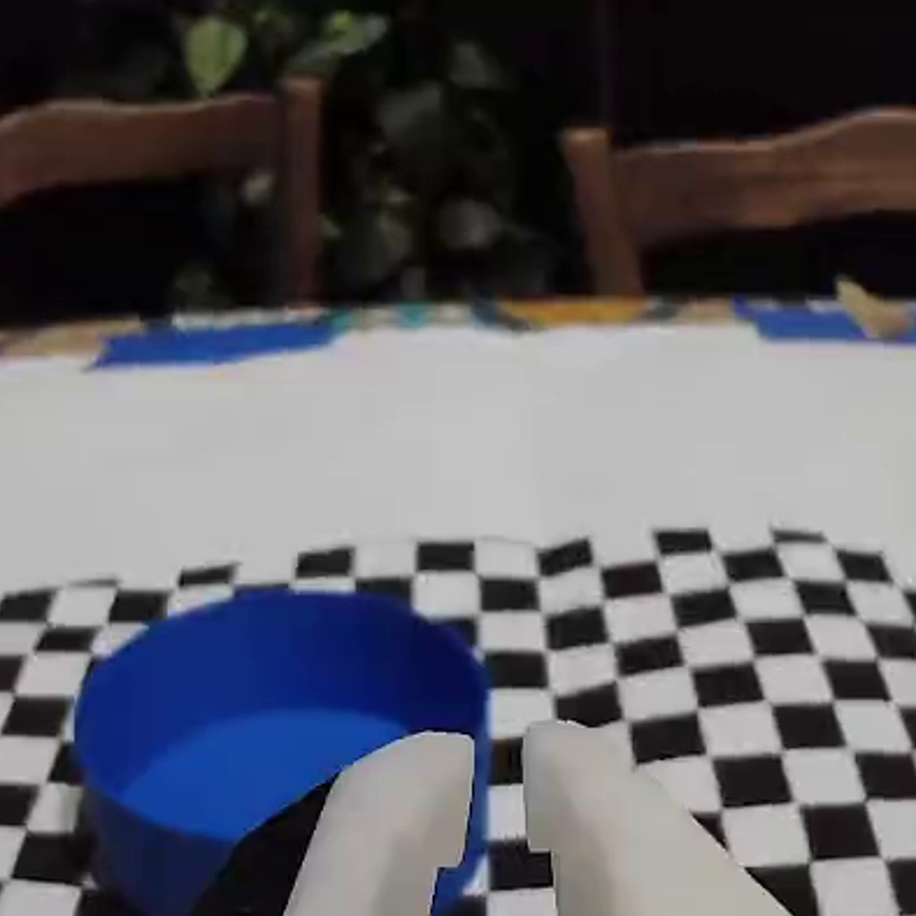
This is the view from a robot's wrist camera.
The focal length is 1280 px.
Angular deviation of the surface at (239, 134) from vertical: 5 deg
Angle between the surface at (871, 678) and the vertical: 90 deg
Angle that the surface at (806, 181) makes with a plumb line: 2 deg
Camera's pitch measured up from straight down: 63 deg
